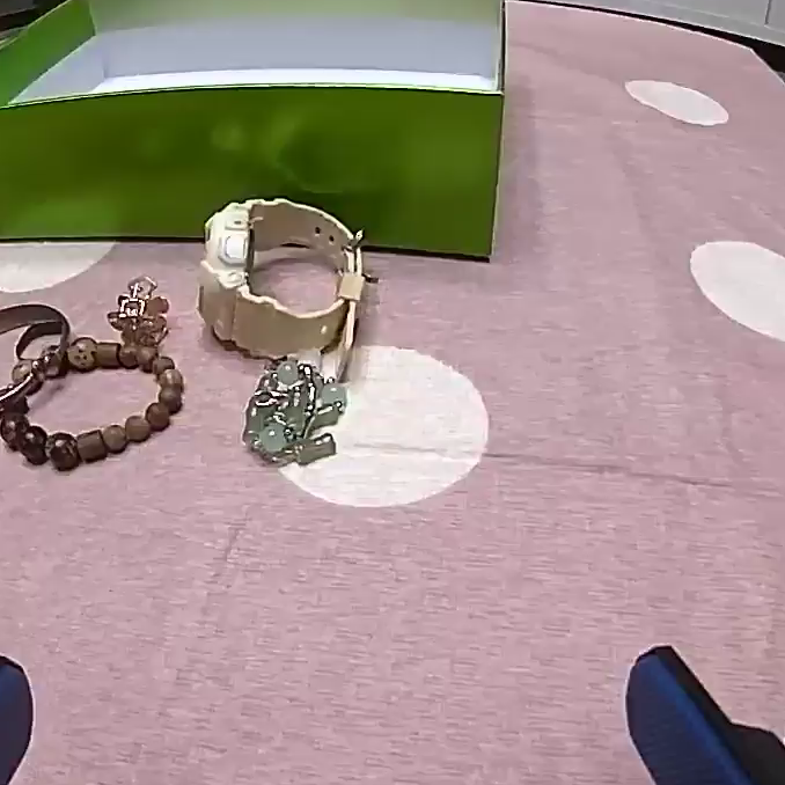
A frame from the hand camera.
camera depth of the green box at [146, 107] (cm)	25
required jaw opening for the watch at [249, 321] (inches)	2
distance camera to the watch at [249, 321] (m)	0.24
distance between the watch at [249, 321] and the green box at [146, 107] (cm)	10
